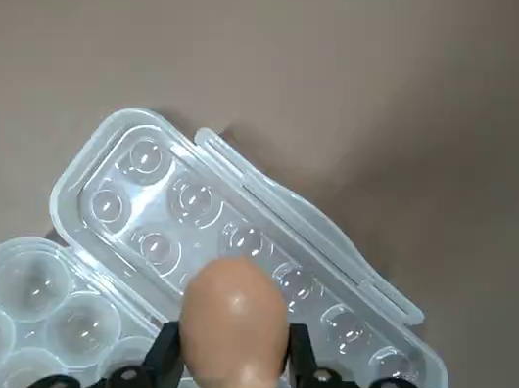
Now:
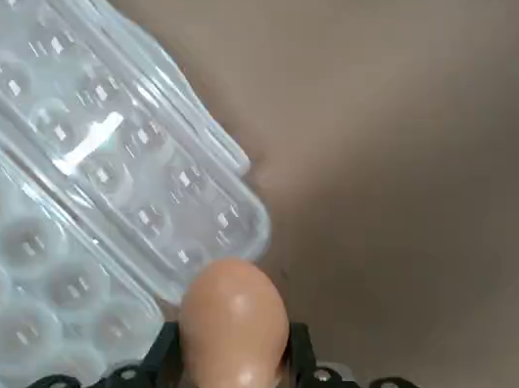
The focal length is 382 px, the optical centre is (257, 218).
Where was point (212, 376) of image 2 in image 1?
moved
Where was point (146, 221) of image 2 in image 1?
hidden
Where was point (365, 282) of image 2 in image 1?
out of view
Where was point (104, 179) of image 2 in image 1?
hidden
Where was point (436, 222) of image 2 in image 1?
out of view
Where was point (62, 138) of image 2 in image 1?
hidden
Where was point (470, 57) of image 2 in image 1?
out of view
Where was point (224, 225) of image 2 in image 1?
hidden
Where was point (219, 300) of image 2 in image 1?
moved
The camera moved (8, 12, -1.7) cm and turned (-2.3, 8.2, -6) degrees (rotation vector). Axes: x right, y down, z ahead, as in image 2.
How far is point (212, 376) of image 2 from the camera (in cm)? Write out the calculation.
Same point in image 1: it moved, so can't triangulate
Estimated depth ≈ 13.5 cm
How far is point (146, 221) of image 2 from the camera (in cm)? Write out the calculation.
Same point in image 1: hidden, so can't triangulate
Estimated depth ≈ 30.6 cm
